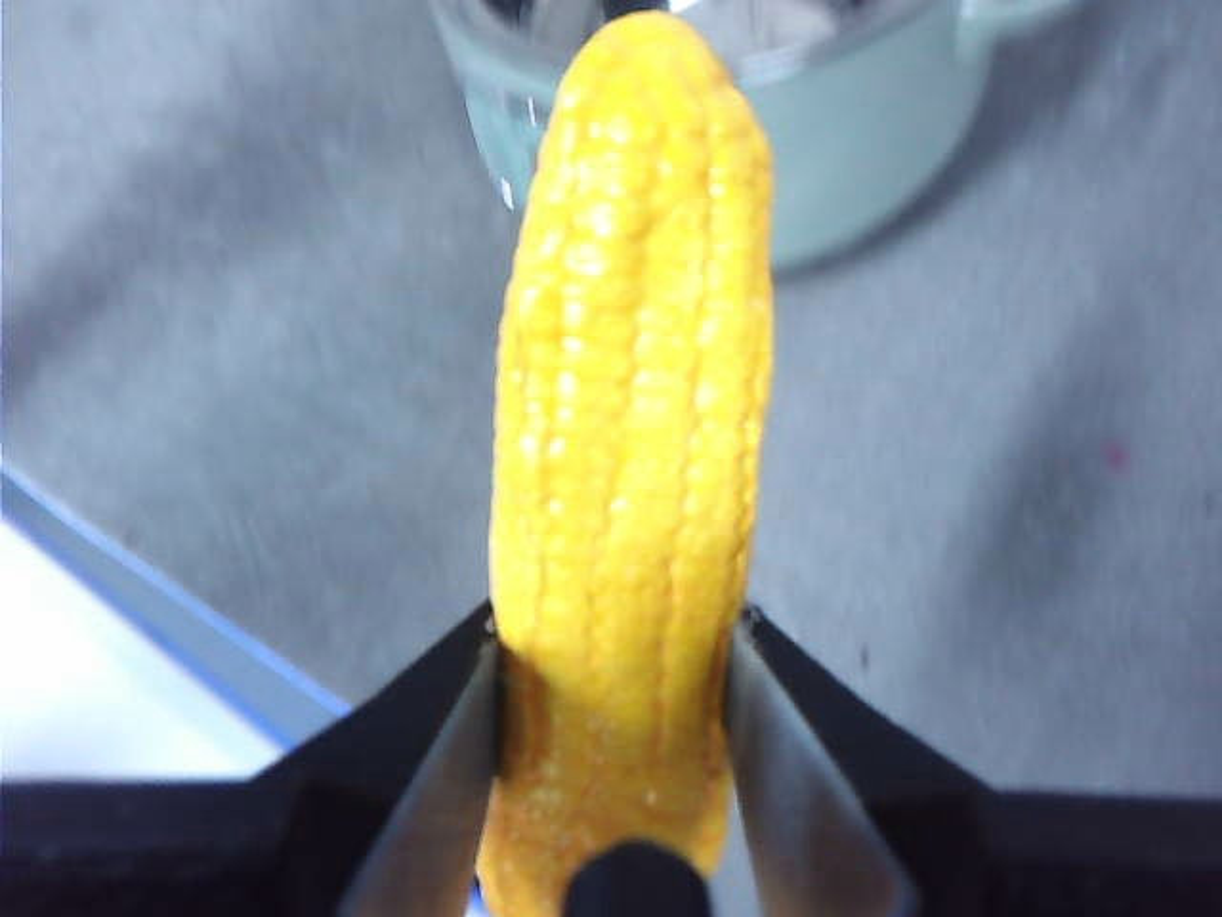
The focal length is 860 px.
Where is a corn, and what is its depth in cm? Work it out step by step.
Position in the image: (634, 371)
Edge pixels: (496, 460), (757, 471)
Size in the image = √((757 - 496)² + (471 - 460)²) = 261 px
Real size ≈ 3.4 cm
Depth = focal length · real size / size in the image = 860 · 3.4 / 261 = 11.2 cm
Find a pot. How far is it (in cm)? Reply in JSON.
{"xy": [863, 90], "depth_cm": 30.2}
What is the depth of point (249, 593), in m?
0.40
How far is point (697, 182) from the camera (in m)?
0.11
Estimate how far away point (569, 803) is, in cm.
9.4
